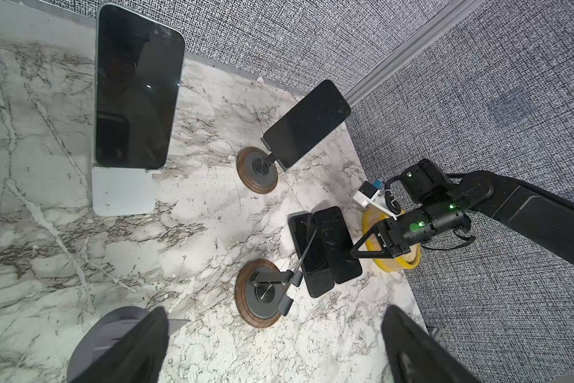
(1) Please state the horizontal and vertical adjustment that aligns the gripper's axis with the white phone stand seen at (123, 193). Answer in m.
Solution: 0.186 left, then 0.048 down
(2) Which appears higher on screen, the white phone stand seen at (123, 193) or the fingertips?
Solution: the white phone stand seen at (123, 193)
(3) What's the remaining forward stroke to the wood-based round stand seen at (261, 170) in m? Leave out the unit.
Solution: 0.341
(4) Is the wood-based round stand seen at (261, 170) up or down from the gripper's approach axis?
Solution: down
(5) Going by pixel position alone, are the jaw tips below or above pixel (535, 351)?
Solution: above
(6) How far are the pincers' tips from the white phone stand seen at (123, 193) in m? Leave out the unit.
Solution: 0.269
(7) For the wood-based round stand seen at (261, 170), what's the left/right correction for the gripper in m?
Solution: 0.020 left
